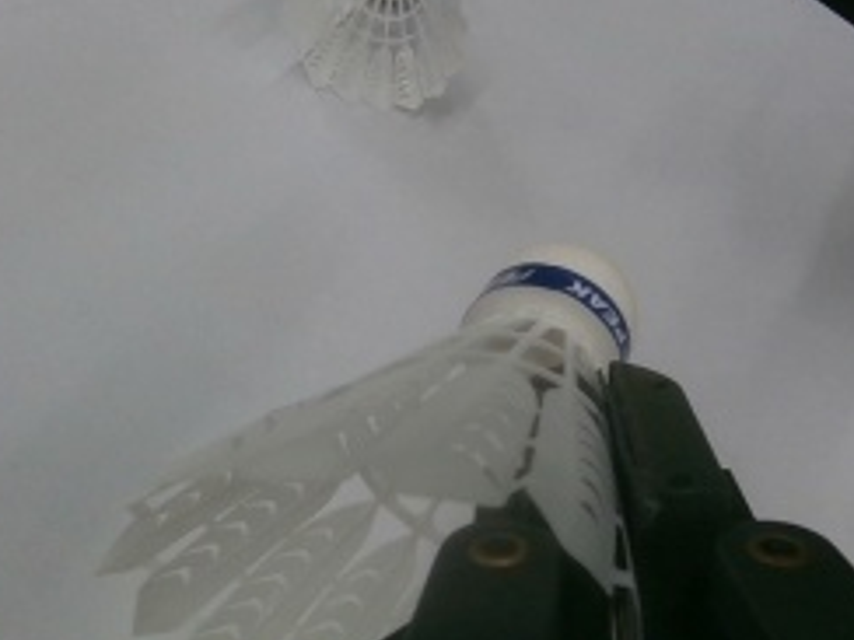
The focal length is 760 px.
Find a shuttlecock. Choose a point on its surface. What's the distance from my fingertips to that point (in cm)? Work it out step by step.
Where the fingertips would meet: pixel (586, 431), depth: about 11.4 cm
Shuttlecock: pixel (383, 22), depth: about 30.1 cm
Ahead = object depth - fingertip depth = 30.1 - 11.4 = 18.7 cm
Right of the fingertips: about -6.5 cm
Down from the fingertips: about -15.0 cm
Distance = sqrt(ahead^2 + right^2 + down^2) = sqrt(18.7^2 + (-6.5)^2 + (-15.0)^2) = 24.8 cm
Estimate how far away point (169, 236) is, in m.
0.23
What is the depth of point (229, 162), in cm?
25.2
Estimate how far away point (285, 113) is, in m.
0.27
